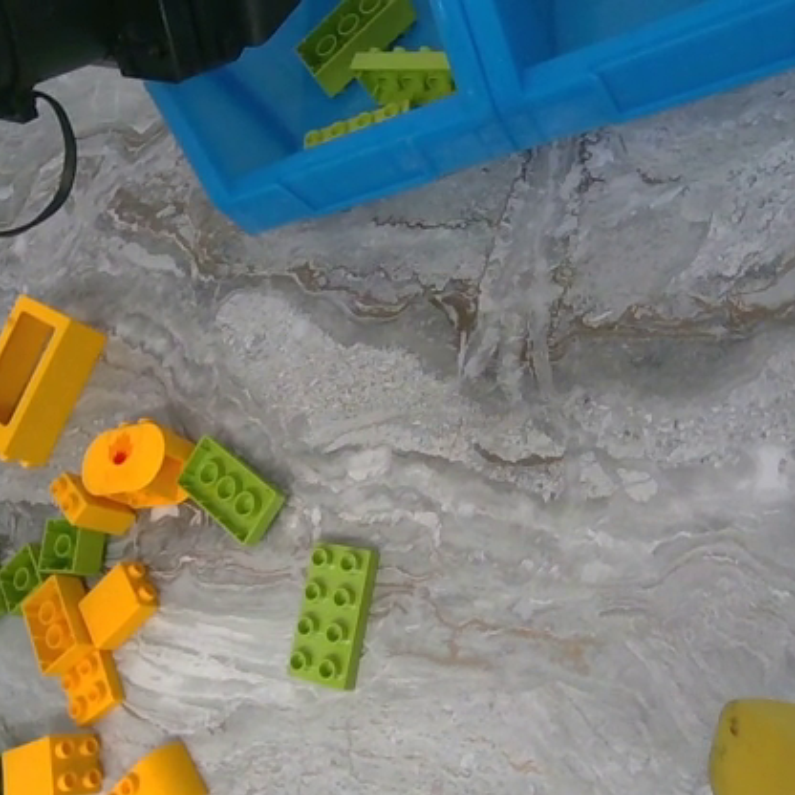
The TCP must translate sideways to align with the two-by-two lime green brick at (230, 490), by 0.057 m to the left.
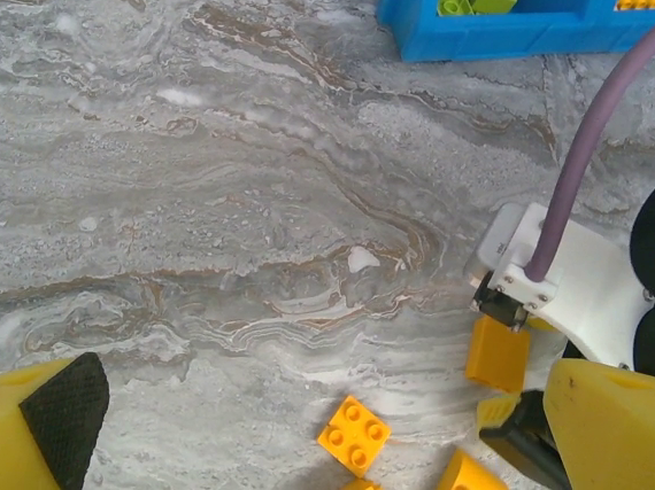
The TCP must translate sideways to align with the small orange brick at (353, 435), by 0.019 m to the right.
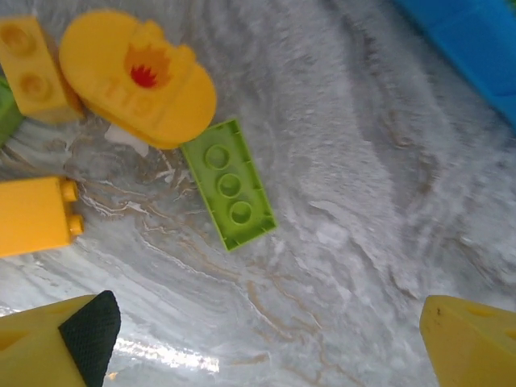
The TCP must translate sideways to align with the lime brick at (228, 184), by 0.020 m to the left.
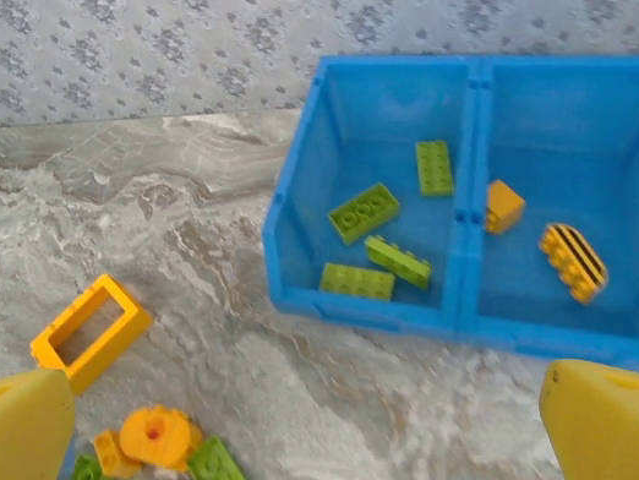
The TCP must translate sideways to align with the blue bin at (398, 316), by 0.075 m to the right.
